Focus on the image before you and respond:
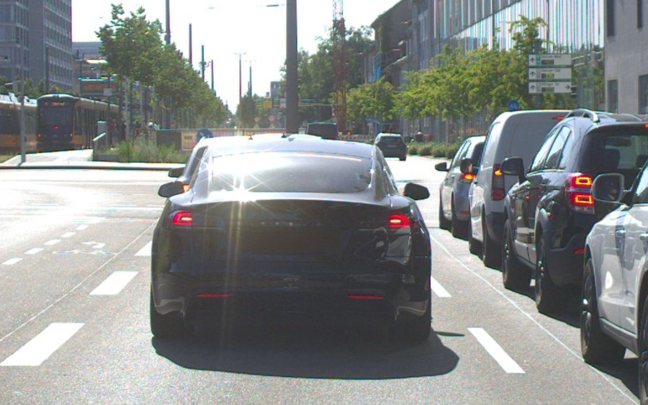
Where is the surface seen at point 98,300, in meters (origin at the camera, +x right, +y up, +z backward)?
(-1.95, -0.84, -18.52)

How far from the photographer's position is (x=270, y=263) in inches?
566

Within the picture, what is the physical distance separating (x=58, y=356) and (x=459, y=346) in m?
2.96

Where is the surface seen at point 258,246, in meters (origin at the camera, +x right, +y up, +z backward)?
(-0.44, -0.30, -14.48)

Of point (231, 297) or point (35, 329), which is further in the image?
point (35, 329)

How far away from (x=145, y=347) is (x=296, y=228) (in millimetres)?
1370

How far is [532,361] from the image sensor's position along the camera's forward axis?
46.6ft

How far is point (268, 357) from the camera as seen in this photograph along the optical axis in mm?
14069

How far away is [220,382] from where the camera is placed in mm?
12718

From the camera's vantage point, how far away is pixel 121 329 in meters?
16.0

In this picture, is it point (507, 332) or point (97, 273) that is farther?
point (97, 273)

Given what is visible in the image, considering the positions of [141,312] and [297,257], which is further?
[141,312]

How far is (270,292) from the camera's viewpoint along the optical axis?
47.4 ft

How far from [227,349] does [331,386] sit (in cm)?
204

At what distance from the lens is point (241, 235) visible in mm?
14413

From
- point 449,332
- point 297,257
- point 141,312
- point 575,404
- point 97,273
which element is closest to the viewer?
point 575,404

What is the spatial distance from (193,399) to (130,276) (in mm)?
9838

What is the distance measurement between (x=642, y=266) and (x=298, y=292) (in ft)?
8.73

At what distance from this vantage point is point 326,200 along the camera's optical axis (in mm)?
14441

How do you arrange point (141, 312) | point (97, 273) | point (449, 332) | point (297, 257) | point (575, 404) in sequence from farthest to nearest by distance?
point (97, 273) → point (141, 312) → point (449, 332) → point (297, 257) → point (575, 404)

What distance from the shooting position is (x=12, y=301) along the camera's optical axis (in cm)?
1821

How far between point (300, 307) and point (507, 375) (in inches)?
65.0

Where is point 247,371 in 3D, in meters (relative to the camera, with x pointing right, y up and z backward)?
(-0.48, -1.05, -13.32)
